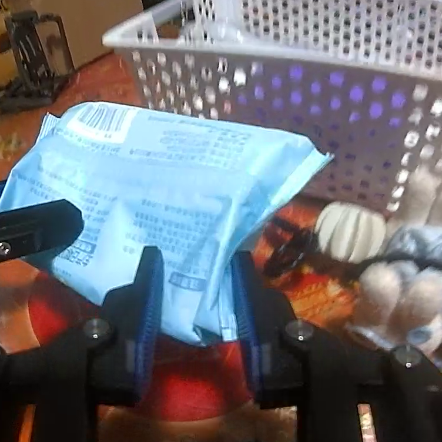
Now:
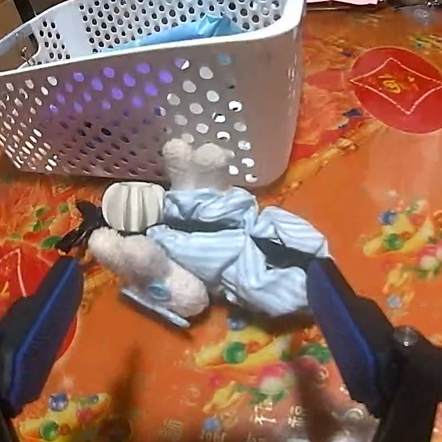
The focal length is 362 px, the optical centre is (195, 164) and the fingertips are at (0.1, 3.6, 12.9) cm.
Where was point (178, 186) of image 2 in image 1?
[414, 220]
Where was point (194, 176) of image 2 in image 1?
[429, 213]
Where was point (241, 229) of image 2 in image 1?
out of view
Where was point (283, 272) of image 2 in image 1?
out of view
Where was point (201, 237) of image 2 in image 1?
out of view
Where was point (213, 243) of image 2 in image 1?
out of view
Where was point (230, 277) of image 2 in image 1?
out of view
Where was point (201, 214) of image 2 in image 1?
out of view
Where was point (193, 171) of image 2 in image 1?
[432, 209]
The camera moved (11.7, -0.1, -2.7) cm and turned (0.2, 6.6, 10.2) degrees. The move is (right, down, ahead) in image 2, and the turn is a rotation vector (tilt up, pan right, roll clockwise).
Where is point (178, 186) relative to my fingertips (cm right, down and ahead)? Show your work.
In image 1: (414, 220)
Lens distortion: too large to triangulate
Estimated depth ≈ 21.8 cm
Right of the camera = (x − centre x) × depth ÷ focal length = (178 − 195) × 21.8 ÷ 362 = -1.0 cm
Down from the camera = (y − centre y) × depth ÷ focal length = (186 − 164) × 21.8 ÷ 362 = 1.3 cm
Offset = (right, down, depth) − fingertips = (-1.0, 1.3, 21.8) − (0.1, 3.6, 12.9) = (-1.1, -2.3, 8.9) cm
Would closing now pinch that exact spot? no
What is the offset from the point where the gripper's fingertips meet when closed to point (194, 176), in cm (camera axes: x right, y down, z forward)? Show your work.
In image 1: (429, 213)
Lens distortion: too large to triangulate
Estimated depth ≈ 20.8 cm
Right of the camera = (x − centre x) × depth ÷ focal length = (194 − 195) × 20.8 ÷ 362 = -0.1 cm
Down from the camera = (y − centre y) × depth ÷ focal length = (176 − 164) × 20.8 ÷ 362 = 0.7 cm
Offset = (right, down, depth) − fingertips = (-0.1, 0.7, 20.8) − (0.1, 3.6, 12.9) = (-0.2, -2.9, 7.9) cm
Would closing now pinch that exact spot? no
